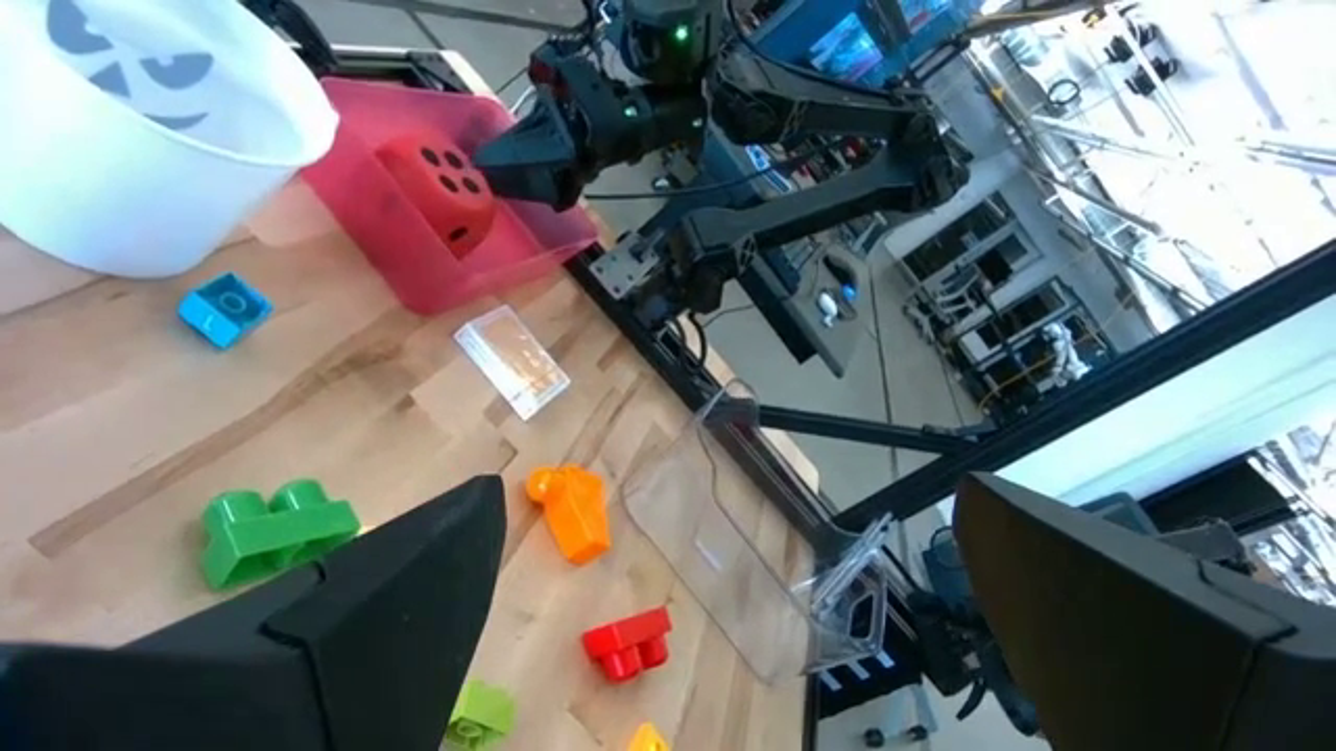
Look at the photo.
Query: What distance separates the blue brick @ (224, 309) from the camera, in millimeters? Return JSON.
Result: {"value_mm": 379}
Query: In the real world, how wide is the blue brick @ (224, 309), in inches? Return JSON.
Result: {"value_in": 1.4}
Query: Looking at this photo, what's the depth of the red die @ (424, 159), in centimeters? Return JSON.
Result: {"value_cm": 52.0}
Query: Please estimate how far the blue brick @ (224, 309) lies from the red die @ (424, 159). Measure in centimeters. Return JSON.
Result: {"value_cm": 20.2}
